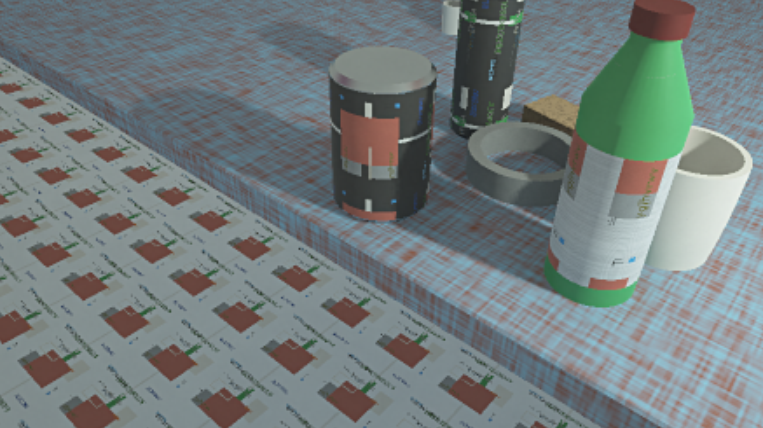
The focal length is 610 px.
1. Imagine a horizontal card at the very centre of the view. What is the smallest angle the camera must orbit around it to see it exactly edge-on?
36°
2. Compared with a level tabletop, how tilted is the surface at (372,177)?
90°
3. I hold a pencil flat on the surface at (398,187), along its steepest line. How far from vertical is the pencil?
0°
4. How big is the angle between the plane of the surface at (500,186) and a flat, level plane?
90°
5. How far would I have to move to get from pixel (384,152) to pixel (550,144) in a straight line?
7 inches
